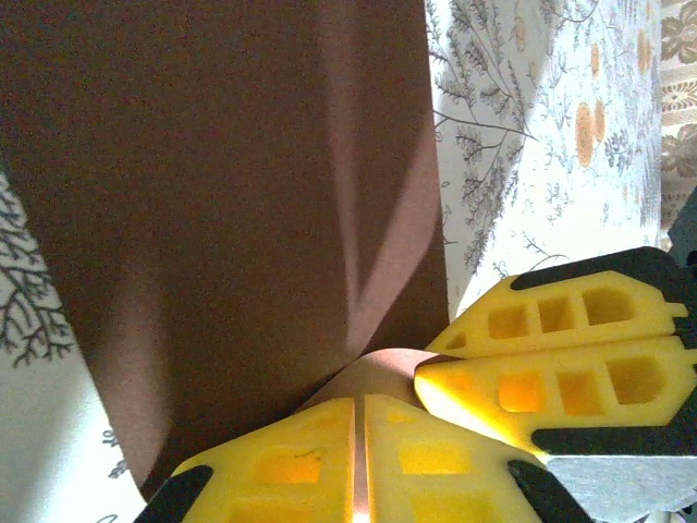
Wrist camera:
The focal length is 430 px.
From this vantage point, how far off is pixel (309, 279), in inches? Its depth is about 3.7 in.
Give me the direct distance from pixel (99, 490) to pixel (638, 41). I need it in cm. Somewhere around 48.7 cm.
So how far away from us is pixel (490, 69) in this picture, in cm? Roughly 15.6 cm from the viewpoint.
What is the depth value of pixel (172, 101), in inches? Maybe 2.7 in.
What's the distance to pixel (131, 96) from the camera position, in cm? Approximately 6.5 cm.
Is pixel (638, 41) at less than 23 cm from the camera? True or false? false
